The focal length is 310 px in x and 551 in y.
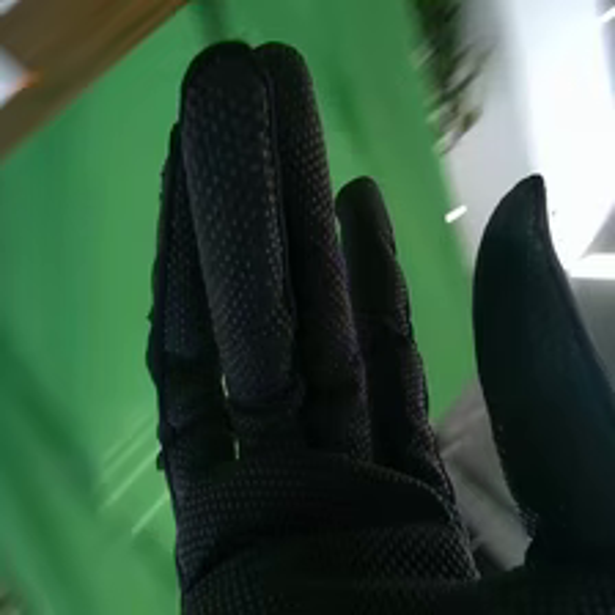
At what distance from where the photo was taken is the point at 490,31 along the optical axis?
9.884 ft

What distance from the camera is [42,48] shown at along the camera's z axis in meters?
0.283

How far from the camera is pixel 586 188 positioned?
11.472 feet

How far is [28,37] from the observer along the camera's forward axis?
26.7 cm
